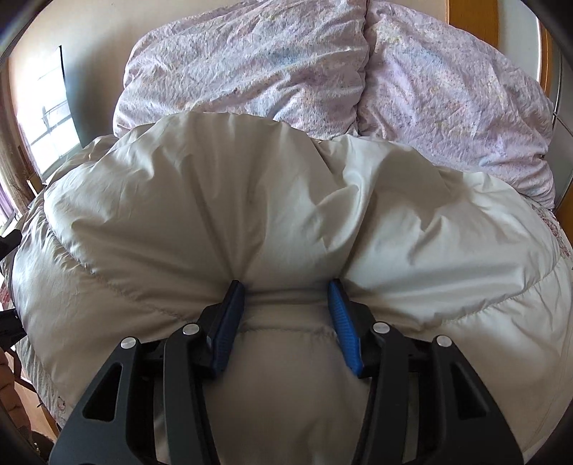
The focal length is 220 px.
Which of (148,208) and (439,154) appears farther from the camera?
(439,154)

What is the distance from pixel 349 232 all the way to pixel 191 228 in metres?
0.079

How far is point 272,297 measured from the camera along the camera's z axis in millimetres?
112

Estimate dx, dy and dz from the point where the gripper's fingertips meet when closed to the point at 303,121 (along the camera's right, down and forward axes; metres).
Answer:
(0.028, -0.219, 0.199)

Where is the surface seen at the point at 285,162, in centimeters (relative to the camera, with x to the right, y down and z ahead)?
(0.0, -3.9, 12.0)

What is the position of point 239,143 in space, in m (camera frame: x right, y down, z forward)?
(-0.028, -0.054, 0.123)

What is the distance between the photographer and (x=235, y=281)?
106mm

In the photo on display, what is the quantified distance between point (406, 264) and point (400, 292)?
0.016 m

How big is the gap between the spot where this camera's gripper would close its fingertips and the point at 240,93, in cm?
35.3

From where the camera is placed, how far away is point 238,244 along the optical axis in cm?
11.2

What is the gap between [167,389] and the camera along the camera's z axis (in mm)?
42

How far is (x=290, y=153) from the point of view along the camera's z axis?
123mm

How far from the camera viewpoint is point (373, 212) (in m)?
0.112

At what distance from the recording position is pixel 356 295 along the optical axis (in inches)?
4.40

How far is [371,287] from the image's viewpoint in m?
0.108

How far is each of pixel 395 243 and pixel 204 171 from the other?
10.9 cm

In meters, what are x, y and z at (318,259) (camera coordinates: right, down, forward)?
(0.016, 0.013, 0.107)

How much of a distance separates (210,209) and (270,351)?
0.249 ft

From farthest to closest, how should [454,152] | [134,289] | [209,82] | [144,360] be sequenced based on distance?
[209,82], [454,152], [134,289], [144,360]

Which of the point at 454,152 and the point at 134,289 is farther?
the point at 454,152

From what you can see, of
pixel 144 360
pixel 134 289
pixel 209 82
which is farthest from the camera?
pixel 209 82

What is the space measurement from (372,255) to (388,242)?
1.1 centimetres

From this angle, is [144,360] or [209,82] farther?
[209,82]

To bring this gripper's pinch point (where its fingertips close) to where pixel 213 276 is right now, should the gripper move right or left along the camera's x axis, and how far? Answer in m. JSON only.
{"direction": "left", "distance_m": 0.039}

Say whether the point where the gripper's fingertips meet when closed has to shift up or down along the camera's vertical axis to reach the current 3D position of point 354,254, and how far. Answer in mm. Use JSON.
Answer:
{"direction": "up", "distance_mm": 25}

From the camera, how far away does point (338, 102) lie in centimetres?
30.9

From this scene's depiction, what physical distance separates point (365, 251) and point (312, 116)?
0.286 m
